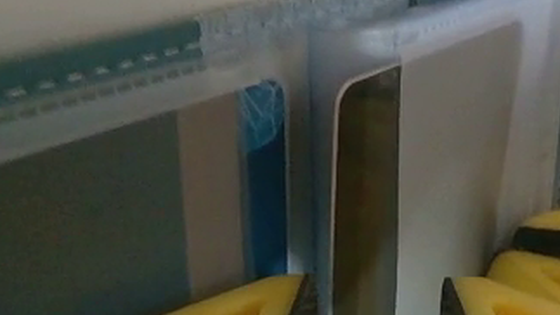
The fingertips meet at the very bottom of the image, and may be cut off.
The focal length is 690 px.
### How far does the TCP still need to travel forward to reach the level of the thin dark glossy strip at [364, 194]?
0.5 inches

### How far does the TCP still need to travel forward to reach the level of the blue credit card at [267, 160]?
0.4 inches

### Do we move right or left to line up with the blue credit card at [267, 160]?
left

